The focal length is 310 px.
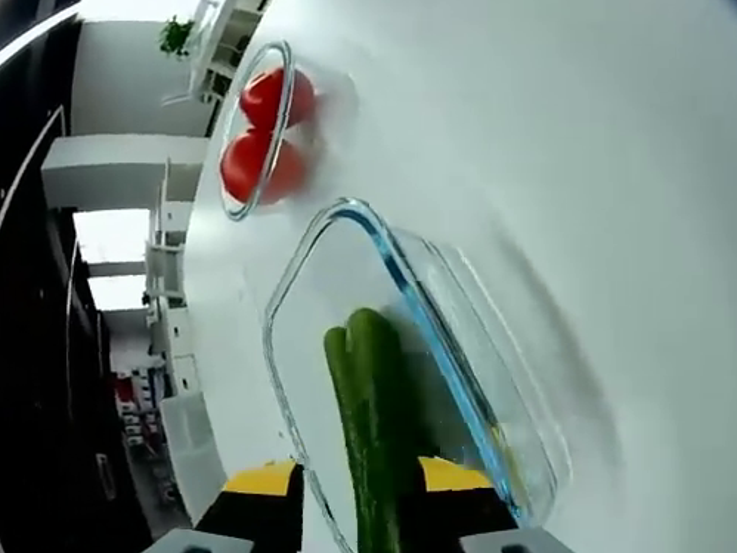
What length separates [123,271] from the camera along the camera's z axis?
4.77 m

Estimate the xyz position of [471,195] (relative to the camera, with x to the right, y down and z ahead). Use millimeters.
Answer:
(53, -42, 152)

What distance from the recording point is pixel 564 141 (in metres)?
0.11

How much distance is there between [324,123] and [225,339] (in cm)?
42.8

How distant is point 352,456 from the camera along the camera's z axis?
5.92 inches

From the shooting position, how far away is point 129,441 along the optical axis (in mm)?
4006

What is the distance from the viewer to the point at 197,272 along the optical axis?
73.4 centimetres

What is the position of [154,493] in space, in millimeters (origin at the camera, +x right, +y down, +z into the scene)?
(-4024, 3940, 3726)

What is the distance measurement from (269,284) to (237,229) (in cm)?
15.6

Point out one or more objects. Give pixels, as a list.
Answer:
- glass dish (501,395)

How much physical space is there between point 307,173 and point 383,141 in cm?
10.0

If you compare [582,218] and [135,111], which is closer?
[582,218]

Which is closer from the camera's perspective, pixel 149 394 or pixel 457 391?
pixel 457 391

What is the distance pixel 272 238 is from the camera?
0.34 metres

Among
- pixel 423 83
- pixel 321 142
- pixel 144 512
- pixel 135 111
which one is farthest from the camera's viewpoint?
pixel 144 512

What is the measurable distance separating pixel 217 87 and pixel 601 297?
8.074 feet

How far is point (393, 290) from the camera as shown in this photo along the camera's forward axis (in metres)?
0.20

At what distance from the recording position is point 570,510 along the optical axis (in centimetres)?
9.7
